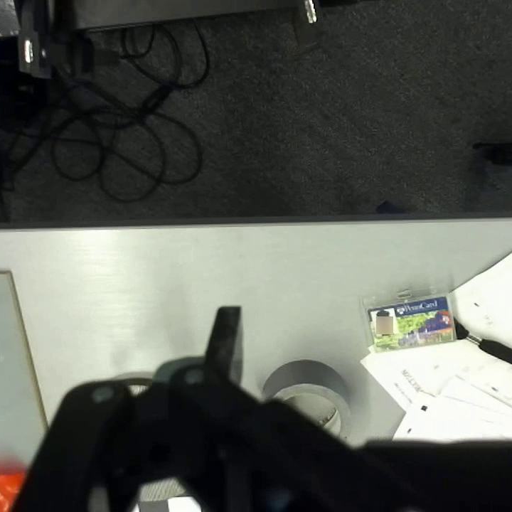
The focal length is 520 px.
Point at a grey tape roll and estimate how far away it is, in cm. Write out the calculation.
Position in the image: (304, 382)
Opposite edges: (275, 370), (349, 409)
Size in the image = √((349 - 275)² + (409 - 370)²) = 84 px
Physical size ≈ 9.1 cm
Distance = focal length · physical size / size in the image = 520 · 9.1 / 84 = 56.3 cm
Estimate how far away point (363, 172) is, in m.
1.266
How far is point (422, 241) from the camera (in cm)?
54.9
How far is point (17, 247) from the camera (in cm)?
55.5
